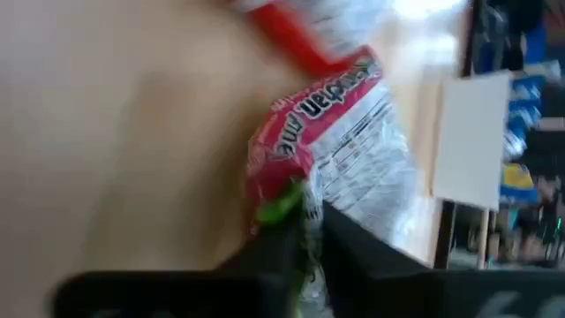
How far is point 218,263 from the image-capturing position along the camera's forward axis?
0.12m

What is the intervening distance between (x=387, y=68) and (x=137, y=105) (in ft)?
0.74

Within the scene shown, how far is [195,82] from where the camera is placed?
101mm

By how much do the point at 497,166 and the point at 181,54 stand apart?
42.7 centimetres

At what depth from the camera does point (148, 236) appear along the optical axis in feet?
0.30

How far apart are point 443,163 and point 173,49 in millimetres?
428

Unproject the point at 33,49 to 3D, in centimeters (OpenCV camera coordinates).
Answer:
(-5.8, -2.6, 6.6)

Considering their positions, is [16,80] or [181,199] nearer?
[16,80]

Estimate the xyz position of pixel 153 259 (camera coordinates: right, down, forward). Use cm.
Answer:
(-4.2, 3.2, 9.3)

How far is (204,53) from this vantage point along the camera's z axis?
103 millimetres

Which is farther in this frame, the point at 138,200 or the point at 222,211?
the point at 222,211

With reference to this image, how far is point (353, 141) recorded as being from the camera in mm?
132

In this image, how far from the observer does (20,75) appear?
2.55 inches

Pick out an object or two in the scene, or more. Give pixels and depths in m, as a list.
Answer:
- red-white packet (340,145): 0.126 m

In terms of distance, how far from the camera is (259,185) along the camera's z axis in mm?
97

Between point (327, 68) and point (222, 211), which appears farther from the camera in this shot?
point (327, 68)

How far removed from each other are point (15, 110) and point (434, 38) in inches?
17.41

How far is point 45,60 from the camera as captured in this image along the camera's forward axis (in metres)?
0.07
